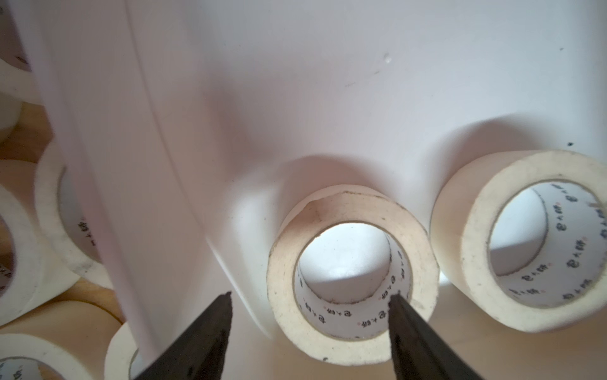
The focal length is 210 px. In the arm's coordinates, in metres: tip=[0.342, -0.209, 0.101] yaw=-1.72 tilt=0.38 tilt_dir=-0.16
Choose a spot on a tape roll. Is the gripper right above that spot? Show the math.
Tape roll: pixel (551, 289)
Spot straight below the gripper: (306, 259)
Offset right in the picture ≈ 0.176 m
Offset up in the picture ≈ -0.026 m
Picture right, in the arm's axes = (cos(yaw), sin(yaw)) = (cos(-1.72), sin(-1.72)) = (-0.149, -0.989)
Picture up, in the arm's axes = (-sin(yaw), cos(yaw)) = (0.989, -0.149)
Move = offset right × picture right + offset up × picture up = 0.176 × (-0.149, -0.989) + (-0.026) × (0.989, -0.149) = (-0.052, -0.170) m
Target = tip + move = (0.342, -0.209) + (-0.052, -0.170) = (0.290, -0.379) m
Length of the move = √((-0.052)² + (-0.170)²) = 0.178 m
Lined up (within 0.02 m)? 0.178 ≥ 0.02, so no
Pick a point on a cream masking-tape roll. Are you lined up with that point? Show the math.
Cream masking-tape roll: pixel (62, 335)
Spot straight below the gripper: (306, 259)
Offset right in the picture ≈ -0.182 m
Offset up in the picture ≈ -0.060 m
Picture right, in the arm's axes = (cos(yaw), sin(yaw)) = (cos(-1.72), sin(-1.72)) = (-0.149, -0.989)
Picture up, in the arm's axes = (-sin(yaw), cos(yaw)) = (0.989, -0.149)
Move = offset right × picture right + offset up × picture up = -0.182 × (-0.149, -0.989) + (-0.060) × (0.989, -0.149) = (-0.032, 0.189) m
Target = tip + move = (0.342, -0.209) + (-0.032, 0.189) = (0.310, -0.020) m
Length of the move = √((-0.032)² + 0.189²) = 0.192 m
Lined up (within 0.02 m)? 0.192 ≥ 0.02, so no
